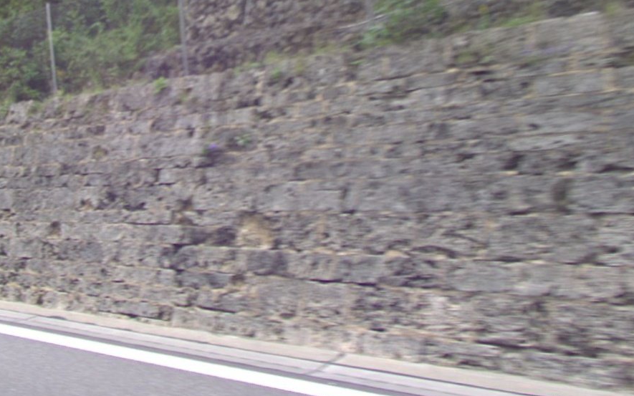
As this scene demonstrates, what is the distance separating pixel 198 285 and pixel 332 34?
3.09 m

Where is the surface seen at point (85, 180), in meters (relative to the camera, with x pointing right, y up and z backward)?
(-2.93, 0.21, -8.74)

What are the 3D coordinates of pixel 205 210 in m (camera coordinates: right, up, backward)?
(-1.21, -0.13, -7.72)

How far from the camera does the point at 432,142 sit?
659 cm

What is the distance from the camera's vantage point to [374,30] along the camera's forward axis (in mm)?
7317

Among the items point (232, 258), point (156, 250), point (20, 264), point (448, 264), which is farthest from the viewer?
point (20, 264)

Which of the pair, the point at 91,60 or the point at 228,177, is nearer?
the point at 228,177

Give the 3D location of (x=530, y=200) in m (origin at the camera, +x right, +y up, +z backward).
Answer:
(1.63, -0.02, -6.02)

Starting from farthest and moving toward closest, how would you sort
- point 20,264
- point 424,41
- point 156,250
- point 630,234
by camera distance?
point 20,264
point 156,250
point 424,41
point 630,234

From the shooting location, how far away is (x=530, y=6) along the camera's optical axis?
7069 mm

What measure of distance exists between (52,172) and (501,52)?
228 inches

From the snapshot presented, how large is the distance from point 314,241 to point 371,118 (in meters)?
1.24

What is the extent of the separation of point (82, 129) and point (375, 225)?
450 cm

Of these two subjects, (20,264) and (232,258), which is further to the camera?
(20,264)

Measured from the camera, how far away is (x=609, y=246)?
18.6ft

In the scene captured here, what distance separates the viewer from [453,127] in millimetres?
6443

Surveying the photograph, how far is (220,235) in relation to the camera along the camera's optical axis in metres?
7.46

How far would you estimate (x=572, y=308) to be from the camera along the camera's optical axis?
5.66 metres

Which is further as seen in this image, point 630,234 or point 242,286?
point 242,286

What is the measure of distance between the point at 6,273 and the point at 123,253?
87.7 inches

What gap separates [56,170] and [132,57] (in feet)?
7.44

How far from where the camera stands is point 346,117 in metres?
7.02

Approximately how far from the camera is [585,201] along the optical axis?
19.0ft
